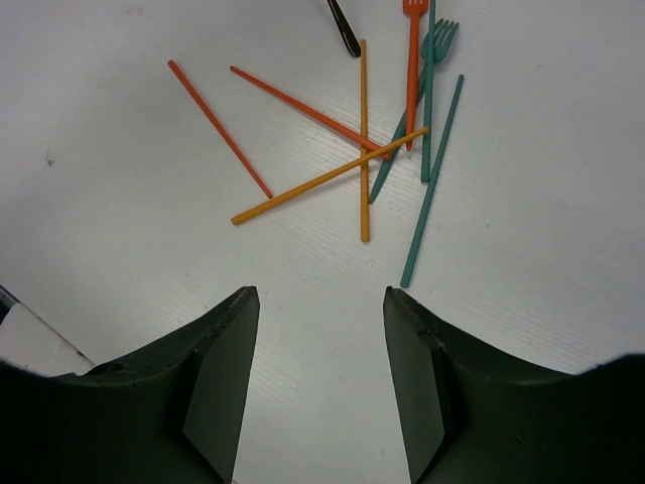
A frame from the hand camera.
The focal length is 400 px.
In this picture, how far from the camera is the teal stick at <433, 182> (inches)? 12.8 inches
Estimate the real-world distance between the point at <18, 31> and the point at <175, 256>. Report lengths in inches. 14.0 inches
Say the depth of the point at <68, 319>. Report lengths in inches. 15.3 inches
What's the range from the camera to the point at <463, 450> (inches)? 2.6 inches
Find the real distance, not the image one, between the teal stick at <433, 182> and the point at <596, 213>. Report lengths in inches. 4.8 inches
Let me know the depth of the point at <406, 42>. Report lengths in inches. 13.9 inches
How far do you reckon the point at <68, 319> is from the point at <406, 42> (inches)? 16.4 inches
